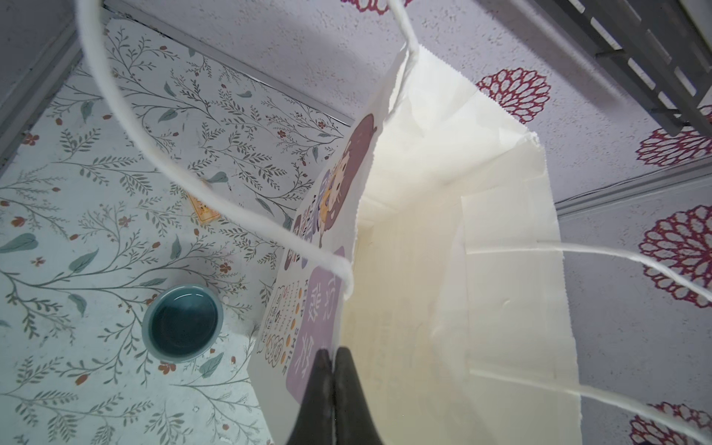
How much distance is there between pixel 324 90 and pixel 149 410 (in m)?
0.558

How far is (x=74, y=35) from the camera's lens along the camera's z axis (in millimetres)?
377

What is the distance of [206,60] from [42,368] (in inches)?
18.16

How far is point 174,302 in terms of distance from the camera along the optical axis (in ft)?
1.052

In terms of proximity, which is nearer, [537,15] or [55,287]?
[55,287]

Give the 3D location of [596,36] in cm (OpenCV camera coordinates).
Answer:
(30.5, -19.9, 28.8)

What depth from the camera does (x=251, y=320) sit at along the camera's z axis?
360 mm

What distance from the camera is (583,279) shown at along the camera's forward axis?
0.688 meters

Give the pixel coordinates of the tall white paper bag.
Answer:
[443,270]

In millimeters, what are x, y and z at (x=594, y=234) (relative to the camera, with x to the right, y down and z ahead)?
(724, 37, 689)

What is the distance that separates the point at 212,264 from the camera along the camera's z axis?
0.359 m

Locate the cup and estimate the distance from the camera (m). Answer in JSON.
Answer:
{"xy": [183, 323], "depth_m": 0.321}

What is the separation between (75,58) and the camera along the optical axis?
1.177ft

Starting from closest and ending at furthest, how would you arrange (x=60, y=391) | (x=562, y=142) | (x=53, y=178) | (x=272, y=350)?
(x=272, y=350), (x=60, y=391), (x=53, y=178), (x=562, y=142)

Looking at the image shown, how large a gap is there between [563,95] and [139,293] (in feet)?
2.503

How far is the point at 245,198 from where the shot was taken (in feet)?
1.334

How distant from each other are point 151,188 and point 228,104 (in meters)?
0.186

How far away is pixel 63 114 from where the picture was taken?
1.096 ft
